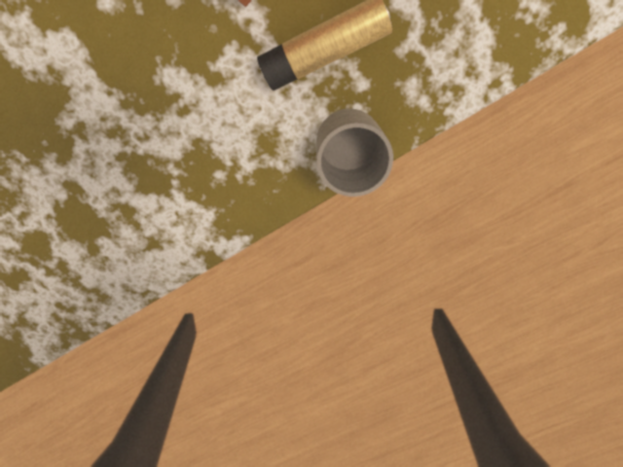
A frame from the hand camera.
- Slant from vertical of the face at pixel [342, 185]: 1 deg
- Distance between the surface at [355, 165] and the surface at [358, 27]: 7.5 cm
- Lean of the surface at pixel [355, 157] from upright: 90 deg
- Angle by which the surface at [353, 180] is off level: 89 deg
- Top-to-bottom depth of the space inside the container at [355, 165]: 3.3 cm
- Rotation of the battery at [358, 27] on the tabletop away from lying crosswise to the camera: 25 deg
